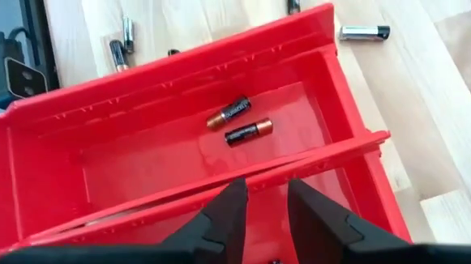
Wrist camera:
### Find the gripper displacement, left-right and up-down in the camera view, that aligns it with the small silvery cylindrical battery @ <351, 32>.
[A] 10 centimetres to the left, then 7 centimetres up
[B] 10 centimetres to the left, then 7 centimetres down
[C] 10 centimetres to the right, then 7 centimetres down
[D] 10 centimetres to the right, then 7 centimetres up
D

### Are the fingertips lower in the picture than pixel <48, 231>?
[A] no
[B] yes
A

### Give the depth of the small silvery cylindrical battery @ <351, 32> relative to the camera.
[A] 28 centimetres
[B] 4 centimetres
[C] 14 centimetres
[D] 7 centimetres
A

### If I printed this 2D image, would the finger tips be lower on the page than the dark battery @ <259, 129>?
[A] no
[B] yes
B

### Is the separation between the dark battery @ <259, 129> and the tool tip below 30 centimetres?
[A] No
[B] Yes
B

